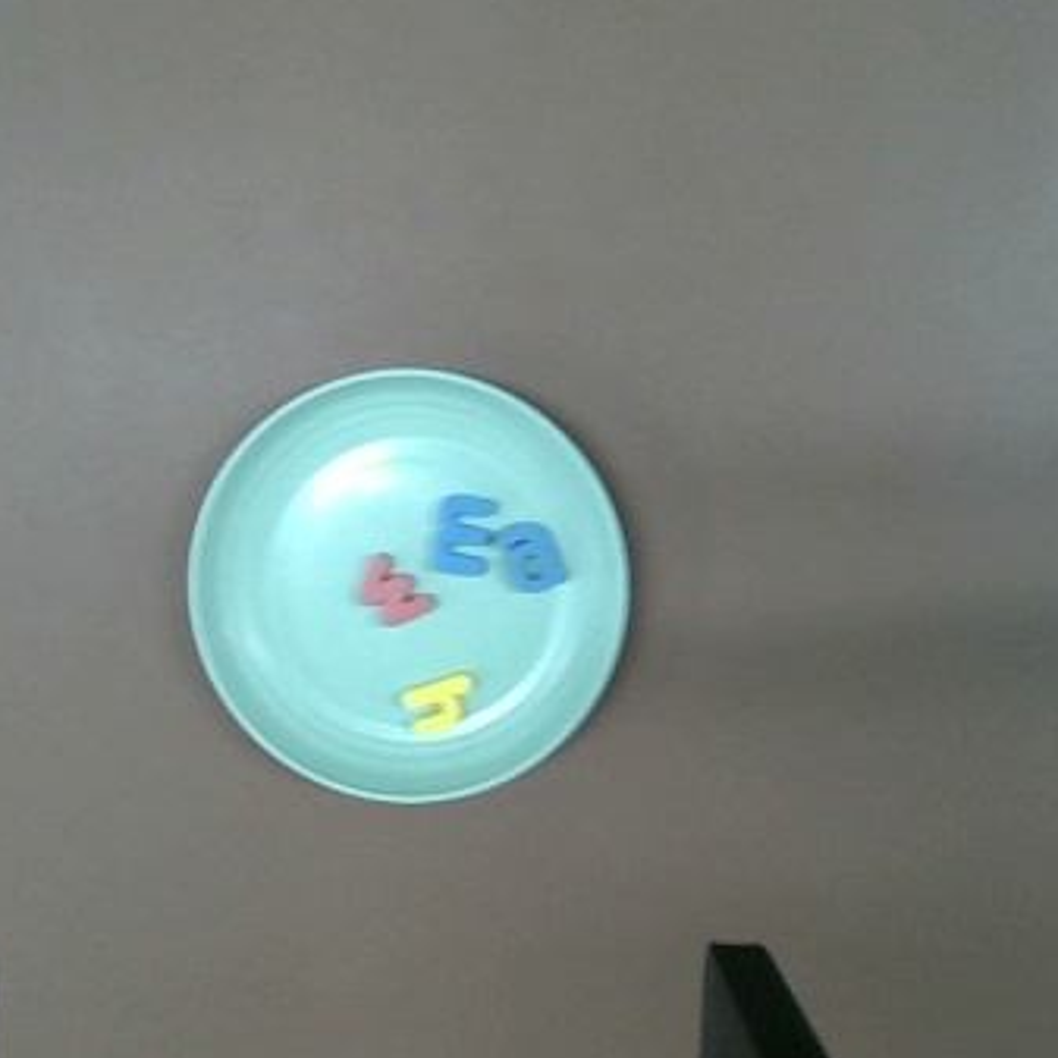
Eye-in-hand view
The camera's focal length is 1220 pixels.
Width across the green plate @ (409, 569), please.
Approx. 0.202 m.
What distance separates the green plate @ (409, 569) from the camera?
Approx. 0.577 m.
